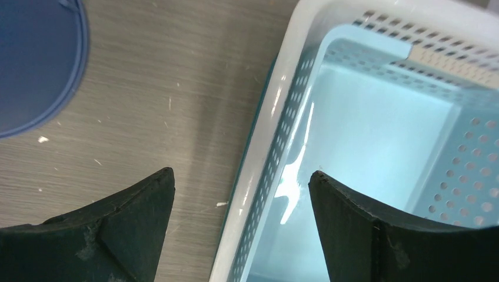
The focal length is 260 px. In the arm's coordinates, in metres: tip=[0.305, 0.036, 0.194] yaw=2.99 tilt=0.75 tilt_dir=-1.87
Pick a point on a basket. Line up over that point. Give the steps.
Basket: at (276, 117)
Where the gripper would land: (224, 140)
Gap right in the picture ≈ 0.028 m
Gap up in the picture ≈ 0.033 m
Picture right, in the arm's axes = (cos(yaw), sin(yaw)) = (cos(2.99), sin(2.99)) = (-0.989, 0.151)
Picture up, in the arm's axes = (-sin(yaw), cos(yaw)) = (-0.151, -0.989)
Move = gap right × picture right + gap up × picture up = 0.028 × (-0.989, 0.151) + 0.033 × (-0.151, -0.989) = (-0.033, -0.028) m
New position = tip + move = (0.305, 0.036) + (-0.033, -0.028) = (0.272, 0.008) m
Length of the move = √((-0.033)² + (-0.028)²) = 0.043 m
Lined up to begin with (within 0.02 m)? 0.043 ≥ 0.02, so no
